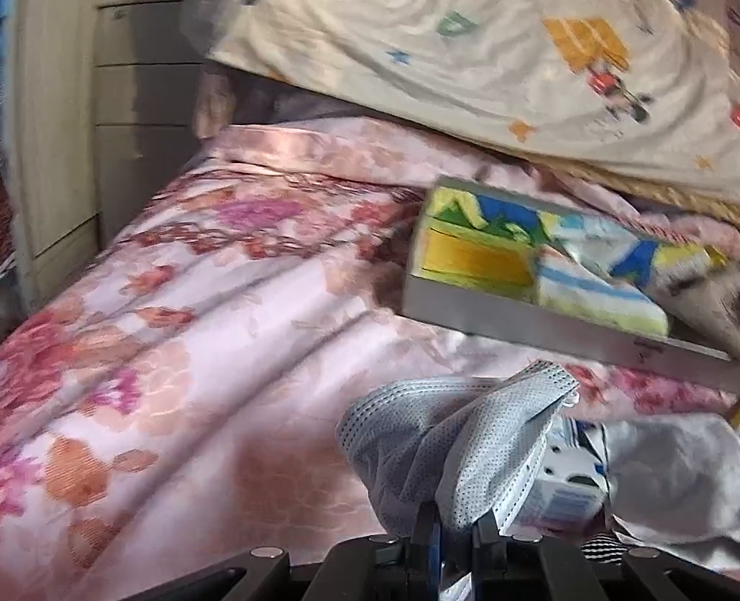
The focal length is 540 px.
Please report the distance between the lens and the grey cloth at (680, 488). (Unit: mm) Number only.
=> 217
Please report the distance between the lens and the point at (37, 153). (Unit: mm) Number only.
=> 896
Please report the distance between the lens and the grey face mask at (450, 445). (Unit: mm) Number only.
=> 132
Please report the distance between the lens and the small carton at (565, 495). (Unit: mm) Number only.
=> 234
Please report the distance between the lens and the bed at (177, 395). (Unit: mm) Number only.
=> 279
